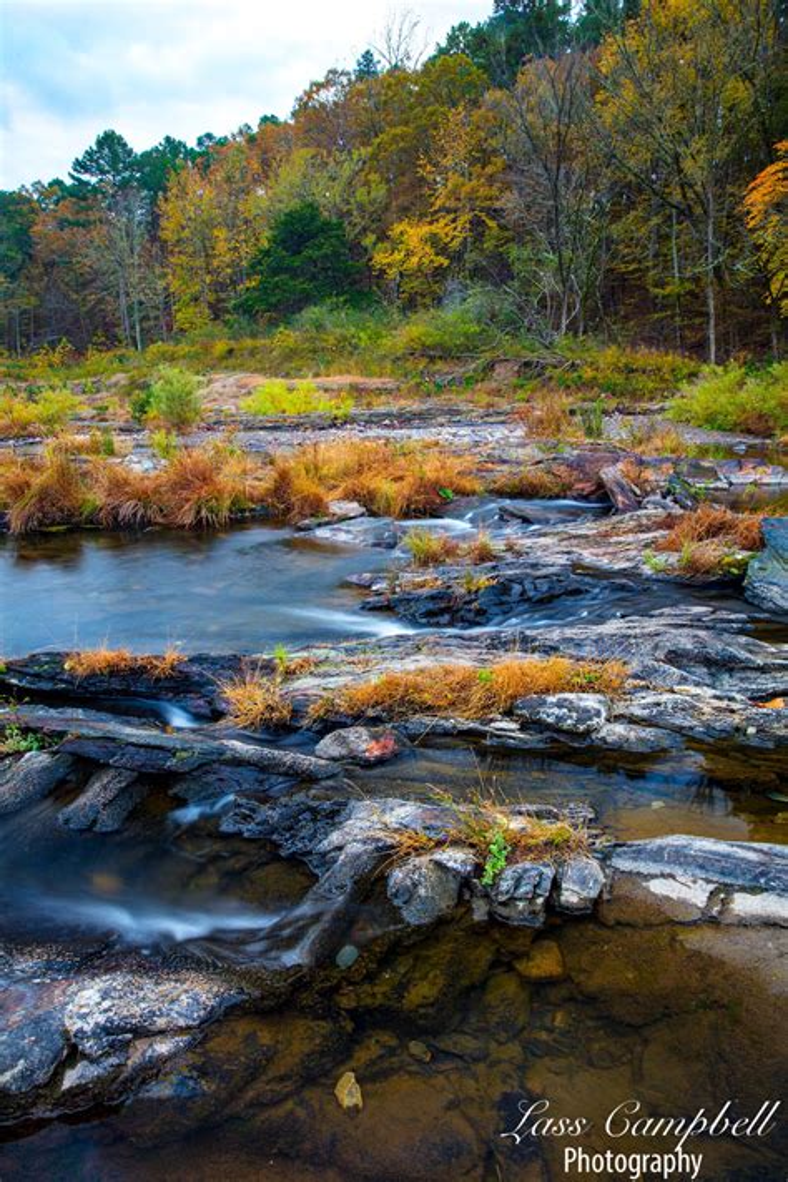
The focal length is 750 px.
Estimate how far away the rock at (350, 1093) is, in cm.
238.5
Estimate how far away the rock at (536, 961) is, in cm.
284.0
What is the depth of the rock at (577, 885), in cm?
310.7
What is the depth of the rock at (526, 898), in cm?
308.2
